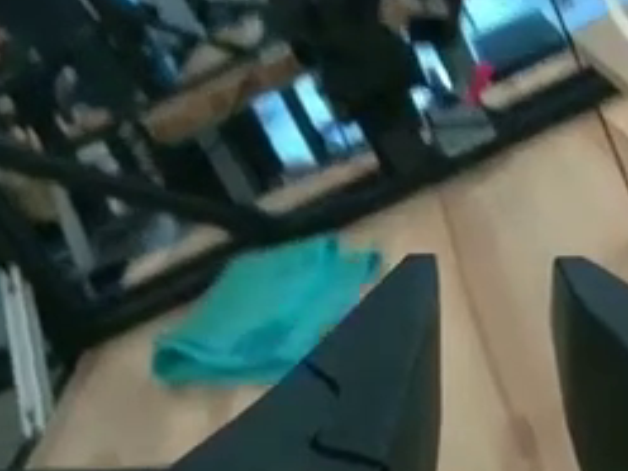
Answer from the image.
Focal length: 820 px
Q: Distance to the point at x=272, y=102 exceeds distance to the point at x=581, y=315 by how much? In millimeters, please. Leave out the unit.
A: 1864
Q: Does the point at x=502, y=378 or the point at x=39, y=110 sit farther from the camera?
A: point at x=39, y=110
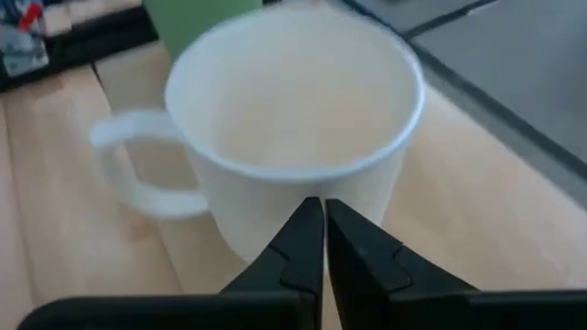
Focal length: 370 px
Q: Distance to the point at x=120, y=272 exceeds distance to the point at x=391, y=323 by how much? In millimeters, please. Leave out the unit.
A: 273
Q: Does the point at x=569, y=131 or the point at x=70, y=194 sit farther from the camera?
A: point at x=569, y=131
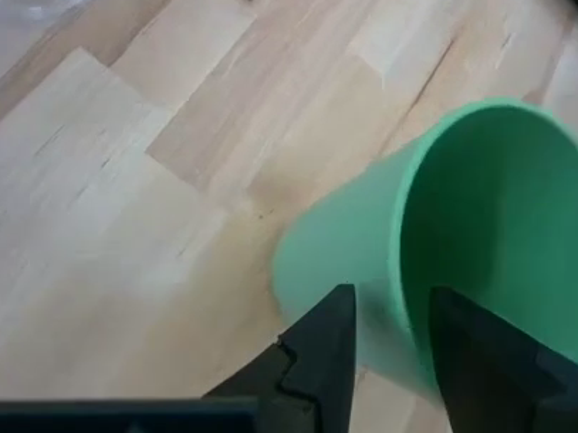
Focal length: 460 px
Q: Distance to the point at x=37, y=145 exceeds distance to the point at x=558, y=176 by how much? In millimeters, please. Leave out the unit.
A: 52
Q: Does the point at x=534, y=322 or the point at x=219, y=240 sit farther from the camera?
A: point at x=219, y=240
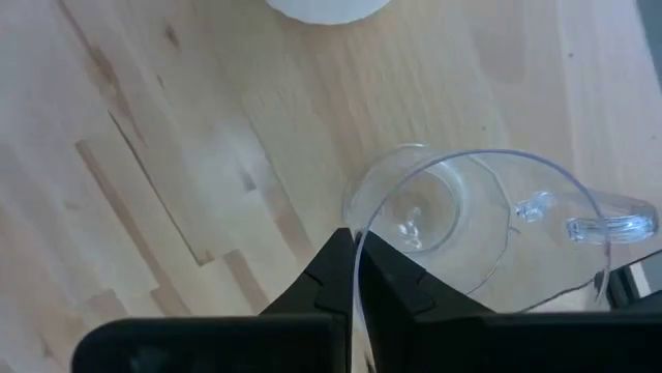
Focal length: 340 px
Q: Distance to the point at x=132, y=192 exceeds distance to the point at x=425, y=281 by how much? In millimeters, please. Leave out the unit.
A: 244
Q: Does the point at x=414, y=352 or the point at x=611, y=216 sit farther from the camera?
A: point at x=611, y=216
